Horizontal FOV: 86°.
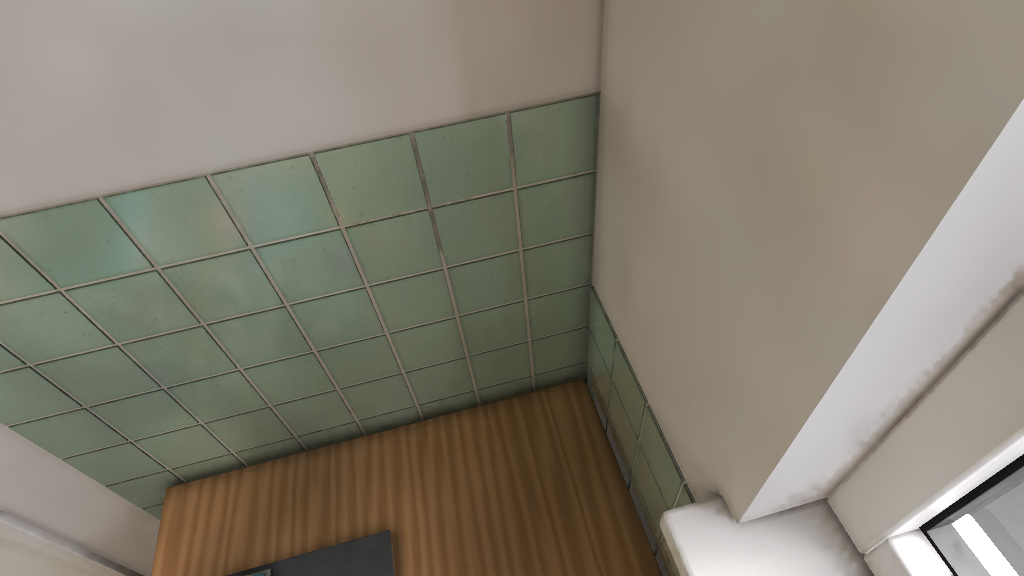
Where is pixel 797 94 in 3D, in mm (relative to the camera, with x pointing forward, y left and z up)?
(287, -147, 100)

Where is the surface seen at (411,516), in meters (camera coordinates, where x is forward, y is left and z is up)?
(0.840, 0.152, -0.346)

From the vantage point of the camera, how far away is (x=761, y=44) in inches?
12.02

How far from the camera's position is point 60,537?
0.954 meters

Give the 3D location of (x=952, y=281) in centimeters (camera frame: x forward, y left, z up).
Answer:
(26.2, -20.8, 0.3)

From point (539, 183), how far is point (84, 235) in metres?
0.470

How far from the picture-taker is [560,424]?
92.0cm

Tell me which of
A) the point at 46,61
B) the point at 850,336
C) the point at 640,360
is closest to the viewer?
the point at 850,336

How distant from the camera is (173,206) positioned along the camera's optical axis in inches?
21.66

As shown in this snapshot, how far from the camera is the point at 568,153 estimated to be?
0.621m

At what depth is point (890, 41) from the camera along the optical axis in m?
0.225

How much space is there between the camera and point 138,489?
899 millimetres

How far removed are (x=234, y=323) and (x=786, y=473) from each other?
2.029ft

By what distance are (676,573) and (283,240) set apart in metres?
0.634

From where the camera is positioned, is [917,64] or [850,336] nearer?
[917,64]

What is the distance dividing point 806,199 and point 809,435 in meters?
0.168

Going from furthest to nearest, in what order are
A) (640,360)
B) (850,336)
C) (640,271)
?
(640,360)
(640,271)
(850,336)

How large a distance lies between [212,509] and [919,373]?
94.4 cm

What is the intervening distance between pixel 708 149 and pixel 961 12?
195 mm

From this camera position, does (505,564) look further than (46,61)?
Yes

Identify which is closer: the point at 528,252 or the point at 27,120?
the point at 27,120

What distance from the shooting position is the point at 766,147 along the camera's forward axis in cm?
32.3

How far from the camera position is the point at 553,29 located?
1.699 feet
